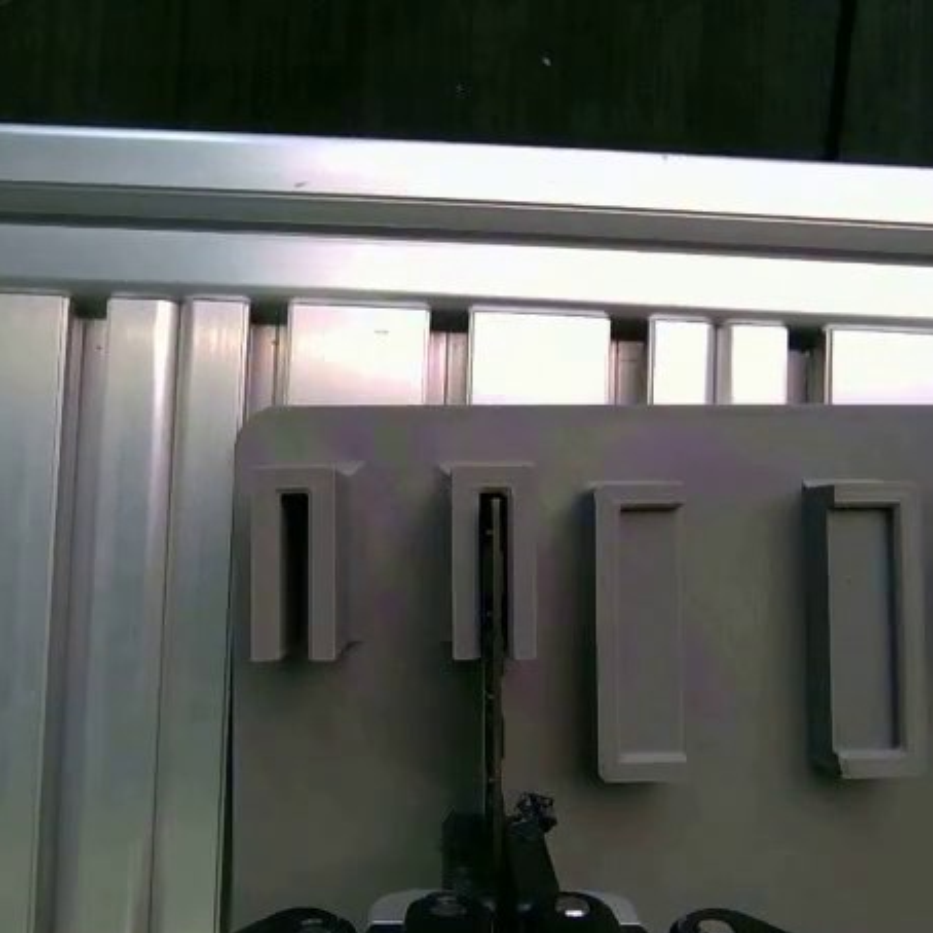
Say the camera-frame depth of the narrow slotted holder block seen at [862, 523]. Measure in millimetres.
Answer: 162 millimetres.
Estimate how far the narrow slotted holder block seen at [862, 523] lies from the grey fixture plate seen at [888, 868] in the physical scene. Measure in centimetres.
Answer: 7.4 centimetres.
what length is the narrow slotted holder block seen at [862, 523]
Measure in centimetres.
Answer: 5.8 centimetres.
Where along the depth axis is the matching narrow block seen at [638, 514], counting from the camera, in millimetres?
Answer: 163 millimetres.
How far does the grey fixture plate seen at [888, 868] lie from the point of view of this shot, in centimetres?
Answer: 16.9 centimetres.
